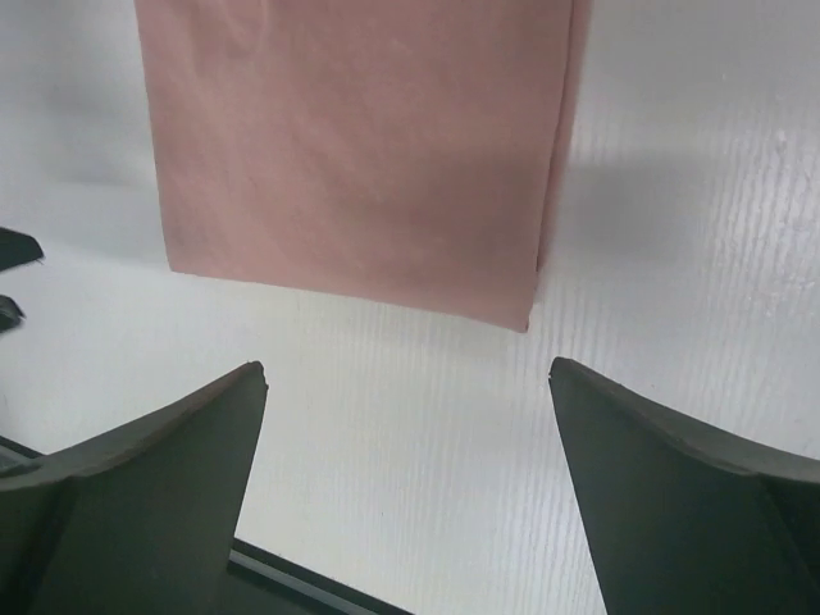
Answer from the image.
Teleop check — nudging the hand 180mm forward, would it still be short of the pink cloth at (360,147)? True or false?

False

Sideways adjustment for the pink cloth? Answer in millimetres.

Approximately 24mm left.

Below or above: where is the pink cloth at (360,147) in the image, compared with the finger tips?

The pink cloth at (360,147) appears above the finger tips in the image.

